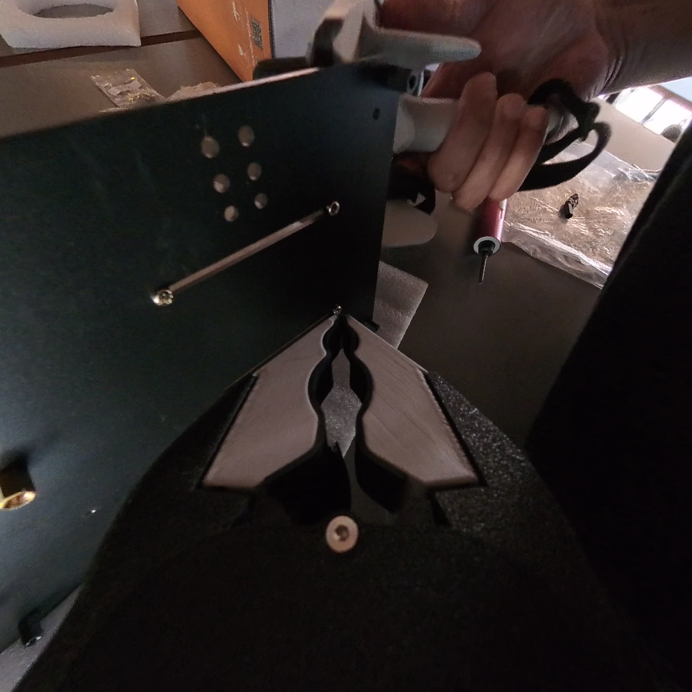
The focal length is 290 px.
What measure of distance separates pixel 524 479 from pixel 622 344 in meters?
0.067

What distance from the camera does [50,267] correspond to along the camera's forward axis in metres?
0.063

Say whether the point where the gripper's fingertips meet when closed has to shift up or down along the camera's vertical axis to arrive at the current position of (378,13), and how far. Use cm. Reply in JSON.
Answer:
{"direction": "up", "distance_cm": 13.3}

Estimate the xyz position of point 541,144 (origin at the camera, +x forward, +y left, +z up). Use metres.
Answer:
(0.164, -0.111, 0.114)

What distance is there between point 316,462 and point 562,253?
0.281 m

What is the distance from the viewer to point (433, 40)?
0.346 feet

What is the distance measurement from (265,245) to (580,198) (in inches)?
13.19

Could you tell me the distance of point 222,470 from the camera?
0.066 metres

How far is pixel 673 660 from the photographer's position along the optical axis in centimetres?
12.4

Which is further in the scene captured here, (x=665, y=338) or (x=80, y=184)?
(x=665, y=338)

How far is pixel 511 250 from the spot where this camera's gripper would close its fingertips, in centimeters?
18.0

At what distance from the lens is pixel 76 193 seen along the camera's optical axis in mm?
60

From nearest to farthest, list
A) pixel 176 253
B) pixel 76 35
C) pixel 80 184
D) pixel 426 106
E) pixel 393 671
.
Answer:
pixel 393 671, pixel 80 184, pixel 176 253, pixel 426 106, pixel 76 35

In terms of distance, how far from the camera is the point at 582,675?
0.123ft

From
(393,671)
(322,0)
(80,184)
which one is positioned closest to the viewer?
(393,671)

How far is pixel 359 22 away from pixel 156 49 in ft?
1.208

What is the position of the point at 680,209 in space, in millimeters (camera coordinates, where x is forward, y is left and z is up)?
(95, -109, 44)

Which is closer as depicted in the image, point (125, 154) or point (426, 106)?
point (125, 154)

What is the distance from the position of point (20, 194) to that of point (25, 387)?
0.146ft

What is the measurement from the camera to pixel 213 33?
308 mm

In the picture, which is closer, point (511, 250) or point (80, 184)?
point (80, 184)

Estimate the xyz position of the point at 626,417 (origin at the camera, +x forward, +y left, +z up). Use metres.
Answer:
(0.102, -0.099, -0.025)

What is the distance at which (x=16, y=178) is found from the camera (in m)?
0.054

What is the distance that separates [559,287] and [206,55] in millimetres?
435

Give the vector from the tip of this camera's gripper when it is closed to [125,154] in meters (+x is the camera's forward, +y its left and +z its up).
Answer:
(-0.089, 0.048, 0.027)

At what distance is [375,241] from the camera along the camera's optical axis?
6.03 inches

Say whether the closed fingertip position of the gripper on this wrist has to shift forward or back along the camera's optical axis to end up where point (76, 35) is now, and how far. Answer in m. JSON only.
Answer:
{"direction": "forward", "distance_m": 0.142}
